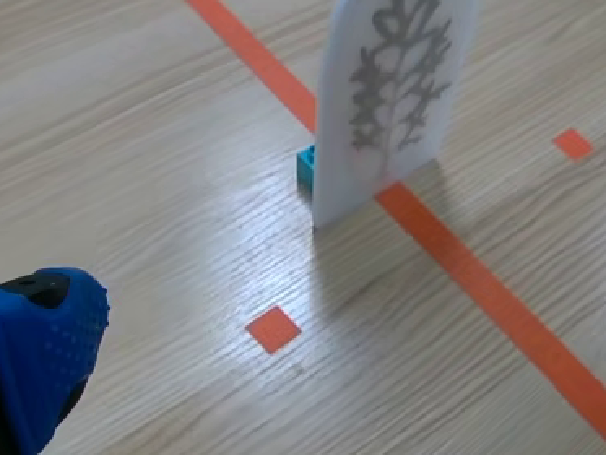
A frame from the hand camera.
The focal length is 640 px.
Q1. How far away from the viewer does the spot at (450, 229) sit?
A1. Depth: 34.9 cm.

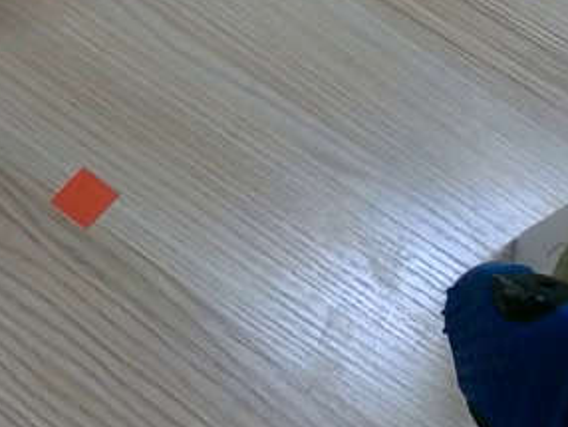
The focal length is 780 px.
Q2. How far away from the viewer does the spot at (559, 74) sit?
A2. Depth: 37.6 cm.

